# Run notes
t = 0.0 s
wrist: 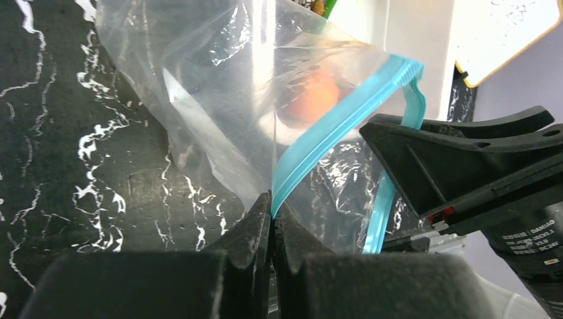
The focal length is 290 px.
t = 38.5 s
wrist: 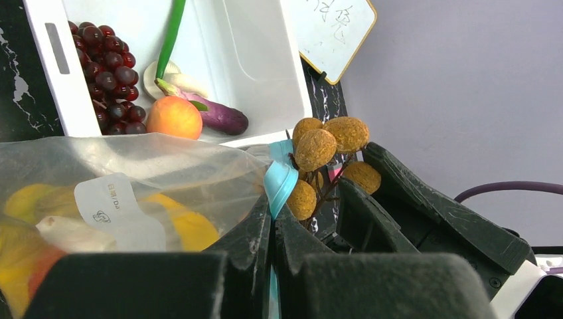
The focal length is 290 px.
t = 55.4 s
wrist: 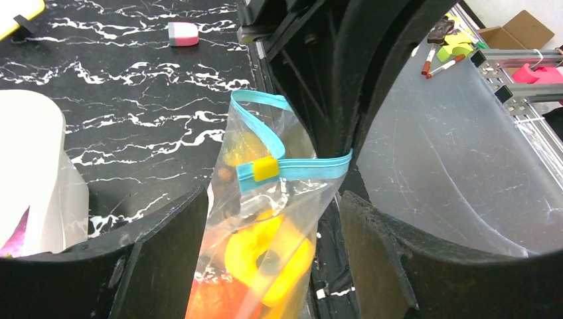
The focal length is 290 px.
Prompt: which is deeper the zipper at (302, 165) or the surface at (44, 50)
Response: the surface at (44, 50)

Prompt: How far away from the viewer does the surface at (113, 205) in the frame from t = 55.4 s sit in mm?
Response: approx. 370 millimetres

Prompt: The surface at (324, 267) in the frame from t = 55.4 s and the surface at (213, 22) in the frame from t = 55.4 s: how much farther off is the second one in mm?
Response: approx. 199 millimetres

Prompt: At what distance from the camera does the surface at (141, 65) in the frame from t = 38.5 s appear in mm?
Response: approx. 393 millimetres

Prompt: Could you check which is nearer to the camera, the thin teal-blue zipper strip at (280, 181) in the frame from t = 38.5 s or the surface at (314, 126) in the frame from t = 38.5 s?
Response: the thin teal-blue zipper strip at (280, 181) in the frame from t = 38.5 s

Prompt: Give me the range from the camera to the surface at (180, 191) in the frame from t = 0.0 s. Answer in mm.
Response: approx. 379 millimetres

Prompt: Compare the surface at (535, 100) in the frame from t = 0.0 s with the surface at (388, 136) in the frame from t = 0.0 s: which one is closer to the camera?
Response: the surface at (388, 136) in the frame from t = 0.0 s

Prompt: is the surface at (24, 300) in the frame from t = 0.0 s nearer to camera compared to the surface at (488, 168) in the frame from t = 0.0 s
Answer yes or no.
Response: no

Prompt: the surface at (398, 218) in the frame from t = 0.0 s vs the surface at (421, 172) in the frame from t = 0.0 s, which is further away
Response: the surface at (398, 218) in the frame from t = 0.0 s

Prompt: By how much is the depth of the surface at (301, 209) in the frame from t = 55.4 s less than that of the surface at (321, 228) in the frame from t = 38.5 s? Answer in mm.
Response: 494 millimetres

